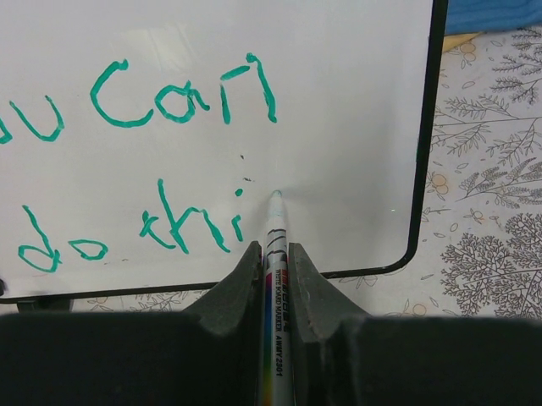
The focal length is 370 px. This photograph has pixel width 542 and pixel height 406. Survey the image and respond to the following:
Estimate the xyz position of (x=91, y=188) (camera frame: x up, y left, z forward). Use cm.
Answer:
(0.8, 9.8, 20.1)

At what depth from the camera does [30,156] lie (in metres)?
0.192

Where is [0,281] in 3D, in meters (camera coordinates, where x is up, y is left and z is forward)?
(-0.053, 0.183, 0.248)

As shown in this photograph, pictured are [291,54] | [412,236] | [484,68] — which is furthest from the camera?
[484,68]

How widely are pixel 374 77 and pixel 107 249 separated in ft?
0.597

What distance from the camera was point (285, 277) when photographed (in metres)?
0.124

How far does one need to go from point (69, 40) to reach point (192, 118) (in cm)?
6.0

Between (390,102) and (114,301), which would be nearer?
(390,102)

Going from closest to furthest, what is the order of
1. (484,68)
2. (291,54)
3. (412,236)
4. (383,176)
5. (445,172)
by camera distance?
(291,54) < (383,176) < (412,236) < (445,172) < (484,68)

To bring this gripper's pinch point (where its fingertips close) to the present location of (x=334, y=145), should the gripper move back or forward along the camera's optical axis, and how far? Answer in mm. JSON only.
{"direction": "forward", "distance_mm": 32}

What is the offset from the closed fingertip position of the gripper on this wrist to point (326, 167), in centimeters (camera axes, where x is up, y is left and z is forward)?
(3.8, -2.6, 3.9)

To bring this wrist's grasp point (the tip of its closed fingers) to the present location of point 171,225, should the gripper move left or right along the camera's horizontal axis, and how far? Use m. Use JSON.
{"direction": "left", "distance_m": 0.061}

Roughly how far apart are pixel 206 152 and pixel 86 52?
2.65 inches

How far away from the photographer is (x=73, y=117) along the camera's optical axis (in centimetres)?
17.8

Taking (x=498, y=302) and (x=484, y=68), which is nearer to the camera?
(x=498, y=302)

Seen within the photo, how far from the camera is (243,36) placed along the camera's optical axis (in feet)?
0.504

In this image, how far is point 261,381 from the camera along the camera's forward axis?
0.092 metres

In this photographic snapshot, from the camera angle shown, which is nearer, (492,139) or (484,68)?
(492,139)

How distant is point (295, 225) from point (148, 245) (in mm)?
91

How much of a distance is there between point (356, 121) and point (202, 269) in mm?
132

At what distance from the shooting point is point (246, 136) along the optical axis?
0.179m

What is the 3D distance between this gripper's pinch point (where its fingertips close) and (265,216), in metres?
0.061

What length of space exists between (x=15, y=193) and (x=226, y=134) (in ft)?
0.416

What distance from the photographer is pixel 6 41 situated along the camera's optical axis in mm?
161

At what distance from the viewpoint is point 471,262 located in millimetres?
247

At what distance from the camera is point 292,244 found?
0.146 meters

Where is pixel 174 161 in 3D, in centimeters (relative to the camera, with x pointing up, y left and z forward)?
(2.1, 4.9, 18.9)
